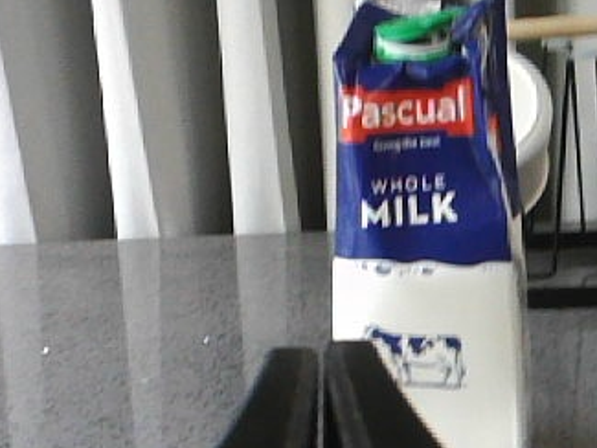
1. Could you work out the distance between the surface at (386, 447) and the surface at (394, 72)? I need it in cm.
25.7
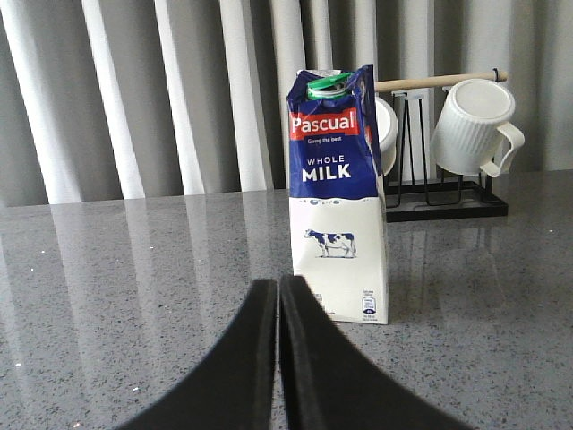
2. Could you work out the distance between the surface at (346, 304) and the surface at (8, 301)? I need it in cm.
35.8
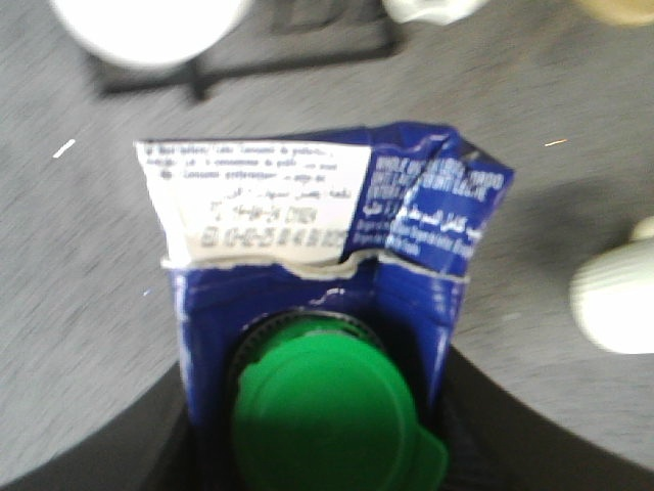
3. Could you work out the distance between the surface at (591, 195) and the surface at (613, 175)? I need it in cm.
3.3
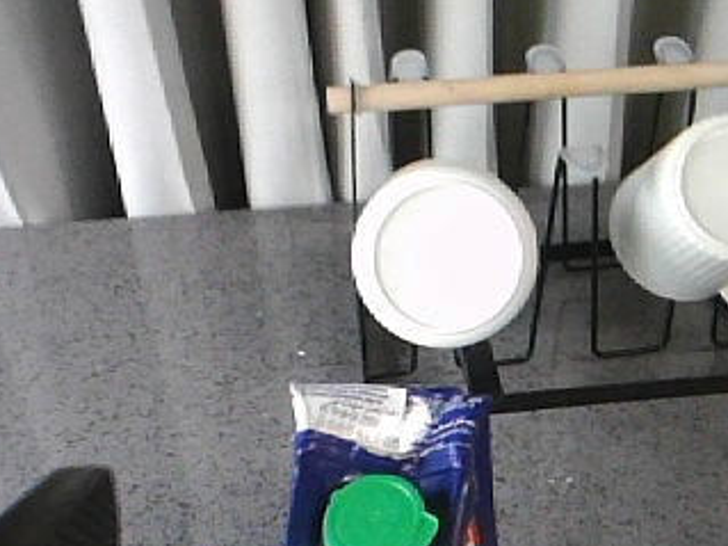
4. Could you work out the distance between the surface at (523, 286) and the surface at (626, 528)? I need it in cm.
14.4
